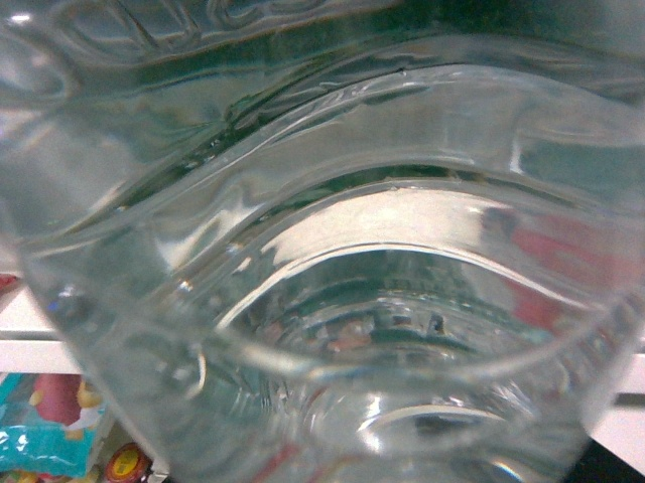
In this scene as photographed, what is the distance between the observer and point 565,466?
0.066m

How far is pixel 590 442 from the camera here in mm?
70

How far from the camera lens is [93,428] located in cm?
48.0

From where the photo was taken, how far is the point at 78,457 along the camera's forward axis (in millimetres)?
454

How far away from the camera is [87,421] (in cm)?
48.6

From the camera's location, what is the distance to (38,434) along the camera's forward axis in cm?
47.4

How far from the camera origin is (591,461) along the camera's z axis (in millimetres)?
67

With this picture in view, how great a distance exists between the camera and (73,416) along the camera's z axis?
0.488 meters
